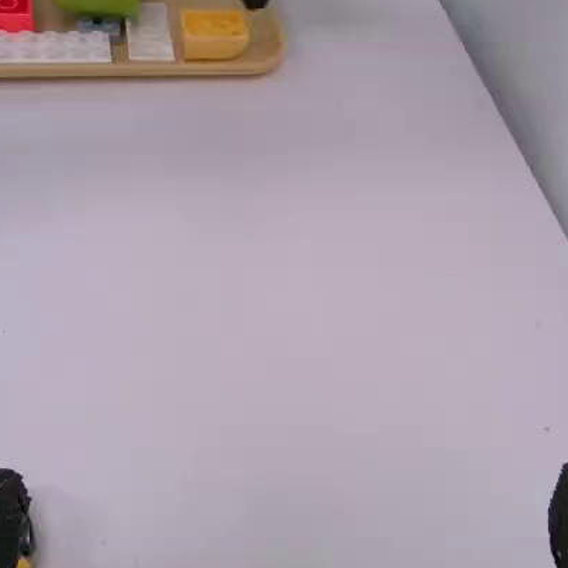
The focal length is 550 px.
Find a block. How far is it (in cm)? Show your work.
Pixel: (214, 35)
Opposite edges: (183, 35), (248, 35)
Size in the image = 248 - 183 = 65 px
Physical size ≈ 4.9 cm
Distance = focal length × physical size / size in the image = 550 × 4.9 / 65 = 41.5 cm
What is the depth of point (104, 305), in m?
0.32
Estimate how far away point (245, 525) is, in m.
0.28
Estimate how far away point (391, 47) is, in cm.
48.4
